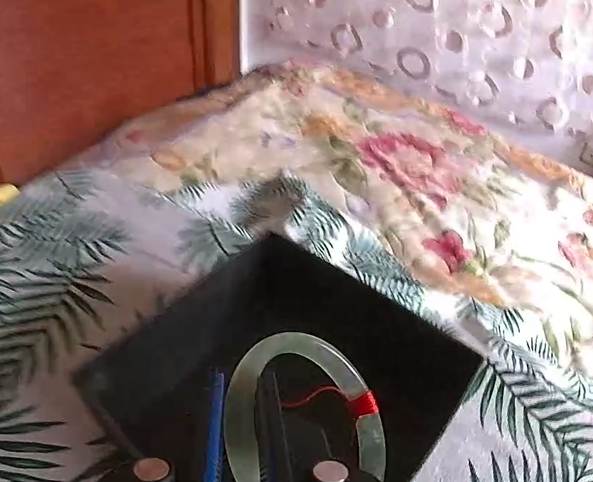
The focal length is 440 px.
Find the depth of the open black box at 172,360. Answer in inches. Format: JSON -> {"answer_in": 8.0}
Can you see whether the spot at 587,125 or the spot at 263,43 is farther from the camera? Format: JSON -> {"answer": "spot at 263,43"}
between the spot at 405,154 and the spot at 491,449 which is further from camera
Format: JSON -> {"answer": "spot at 405,154"}
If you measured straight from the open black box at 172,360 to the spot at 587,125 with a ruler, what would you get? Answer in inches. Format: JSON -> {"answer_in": 78.1}
